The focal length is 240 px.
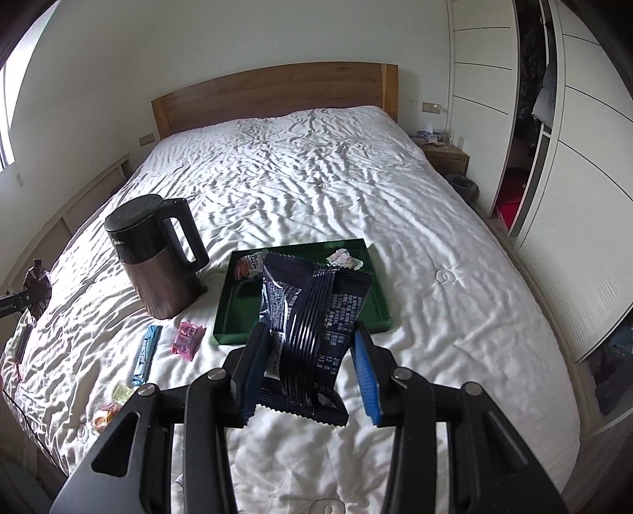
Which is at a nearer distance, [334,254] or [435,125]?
[334,254]

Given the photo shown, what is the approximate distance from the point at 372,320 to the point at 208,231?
0.48 meters

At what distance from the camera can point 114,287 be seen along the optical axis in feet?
1.64

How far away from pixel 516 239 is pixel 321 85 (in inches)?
62.69

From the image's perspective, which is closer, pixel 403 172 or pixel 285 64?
pixel 403 172

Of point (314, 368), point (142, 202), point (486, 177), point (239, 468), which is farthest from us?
point (486, 177)

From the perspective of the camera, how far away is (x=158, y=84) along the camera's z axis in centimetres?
124.0

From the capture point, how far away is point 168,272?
41.2cm

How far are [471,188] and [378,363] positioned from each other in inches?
69.04

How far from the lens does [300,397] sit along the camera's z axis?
0.10m

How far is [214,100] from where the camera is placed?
1.37 m

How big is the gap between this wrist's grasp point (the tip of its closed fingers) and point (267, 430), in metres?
0.25

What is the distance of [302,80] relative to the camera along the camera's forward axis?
130.8 cm

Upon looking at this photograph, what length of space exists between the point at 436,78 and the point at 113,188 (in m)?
2.76

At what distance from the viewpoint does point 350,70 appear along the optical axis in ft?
4.11

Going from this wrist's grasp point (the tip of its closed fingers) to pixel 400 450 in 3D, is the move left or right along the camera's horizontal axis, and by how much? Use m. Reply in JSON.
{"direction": "right", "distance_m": 0.021}

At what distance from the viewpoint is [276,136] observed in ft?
4.07

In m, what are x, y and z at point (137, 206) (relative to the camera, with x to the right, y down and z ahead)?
(-0.312, -0.105, 0.354)

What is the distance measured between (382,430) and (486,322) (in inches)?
10.78

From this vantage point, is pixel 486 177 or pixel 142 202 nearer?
pixel 142 202

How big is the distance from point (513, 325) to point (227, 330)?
55.2cm

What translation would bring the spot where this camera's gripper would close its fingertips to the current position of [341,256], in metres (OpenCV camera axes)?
(0.068, -0.054, 0.383)

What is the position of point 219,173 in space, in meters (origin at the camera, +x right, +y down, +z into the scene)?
(-0.384, -0.392, 0.945)

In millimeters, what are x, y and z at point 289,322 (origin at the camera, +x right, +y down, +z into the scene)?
(-9, 26, 107)

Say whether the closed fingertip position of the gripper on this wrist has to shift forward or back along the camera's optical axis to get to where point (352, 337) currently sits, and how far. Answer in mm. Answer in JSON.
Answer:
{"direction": "back", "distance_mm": 25}

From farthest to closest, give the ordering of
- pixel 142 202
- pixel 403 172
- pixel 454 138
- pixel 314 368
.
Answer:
pixel 454 138 > pixel 403 172 > pixel 142 202 > pixel 314 368

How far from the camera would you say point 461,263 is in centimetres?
46.7
